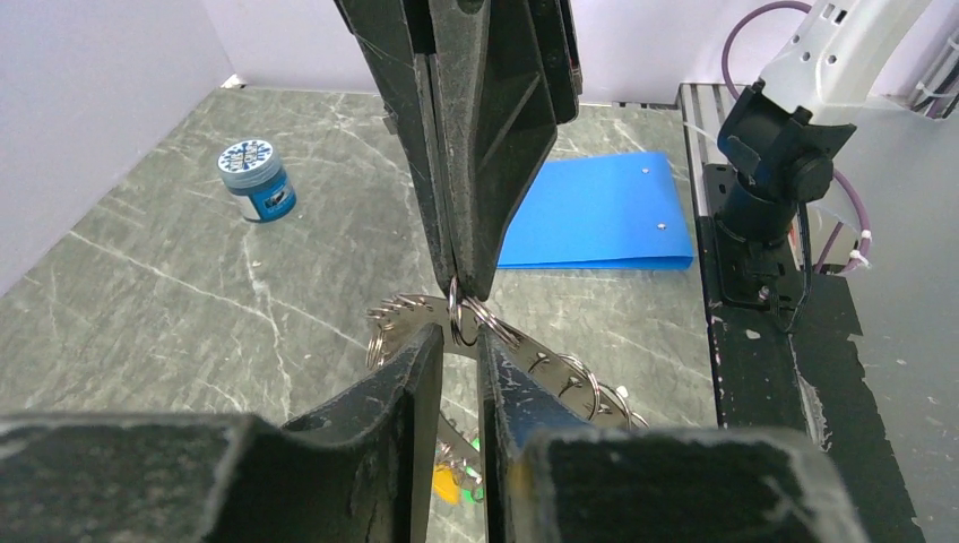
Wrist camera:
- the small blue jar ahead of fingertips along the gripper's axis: 32.7 centimetres.
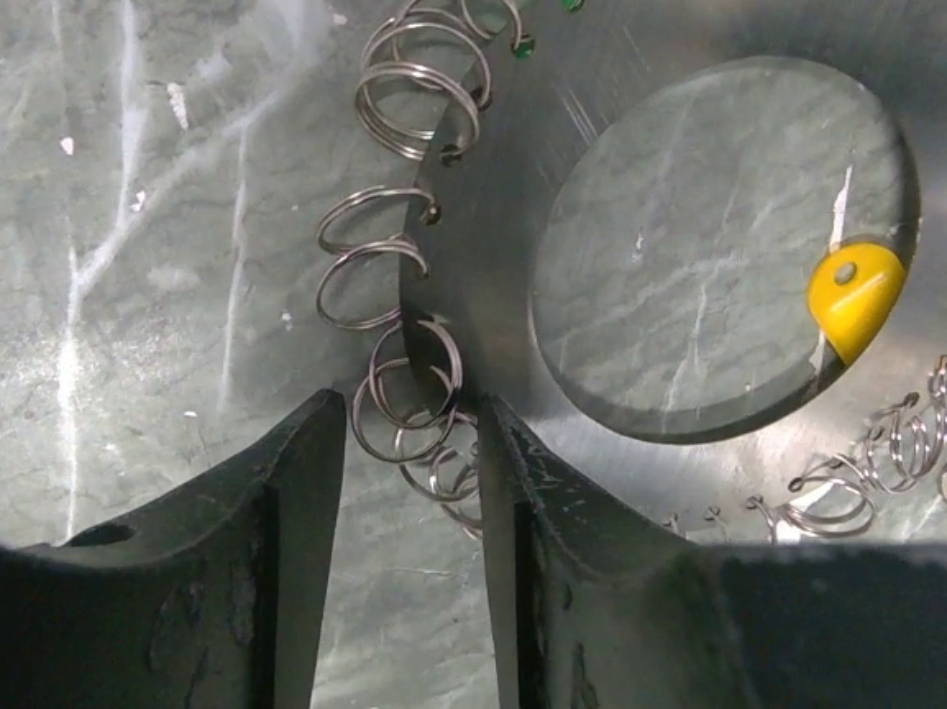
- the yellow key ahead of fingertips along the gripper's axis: 3.1 centimetres.
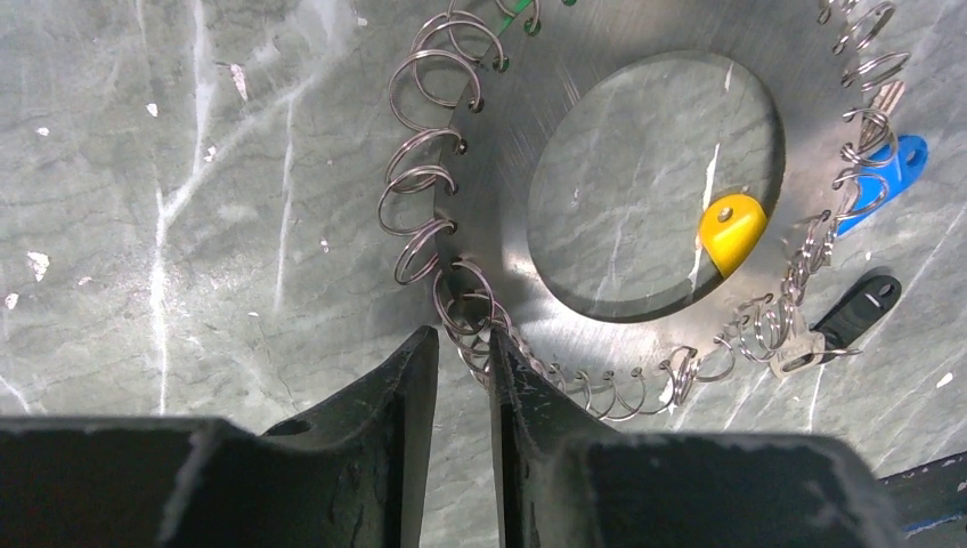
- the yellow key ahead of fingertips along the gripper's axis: 4.2 centimetres.
